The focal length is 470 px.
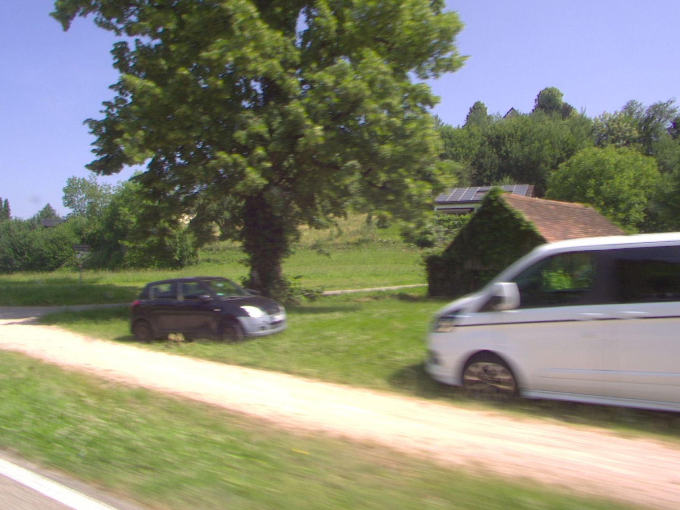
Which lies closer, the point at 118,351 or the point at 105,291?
the point at 118,351

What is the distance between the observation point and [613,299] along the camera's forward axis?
502 centimetres

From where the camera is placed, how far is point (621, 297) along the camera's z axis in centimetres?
501

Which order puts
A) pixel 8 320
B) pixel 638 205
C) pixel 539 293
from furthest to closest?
1. pixel 638 205
2. pixel 8 320
3. pixel 539 293

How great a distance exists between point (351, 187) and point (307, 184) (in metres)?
4.24

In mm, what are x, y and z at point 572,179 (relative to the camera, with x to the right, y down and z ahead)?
(25832, -8082, 53521)

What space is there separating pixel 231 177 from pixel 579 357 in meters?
13.6

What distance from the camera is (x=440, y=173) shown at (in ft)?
44.9

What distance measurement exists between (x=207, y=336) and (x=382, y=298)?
51.3 ft

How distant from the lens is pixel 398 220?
43.7 feet

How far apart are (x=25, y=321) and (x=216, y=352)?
10.5m

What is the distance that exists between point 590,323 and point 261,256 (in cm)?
1482

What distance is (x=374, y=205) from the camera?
45.2 feet

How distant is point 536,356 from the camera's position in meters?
5.41

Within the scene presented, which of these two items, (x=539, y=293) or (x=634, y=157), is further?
(x=634, y=157)

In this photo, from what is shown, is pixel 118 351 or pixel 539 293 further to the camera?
pixel 118 351

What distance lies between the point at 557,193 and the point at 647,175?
8609 mm

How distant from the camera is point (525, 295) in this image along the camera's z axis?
573 centimetres

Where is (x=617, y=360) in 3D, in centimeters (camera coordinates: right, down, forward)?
(290, 106, 498)

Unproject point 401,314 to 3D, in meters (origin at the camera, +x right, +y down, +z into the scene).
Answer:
(1.60, 1.51, 12.27)

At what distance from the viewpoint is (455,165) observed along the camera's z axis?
1445 cm

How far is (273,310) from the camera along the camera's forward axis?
1036 centimetres

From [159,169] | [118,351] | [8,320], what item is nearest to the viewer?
[118,351]
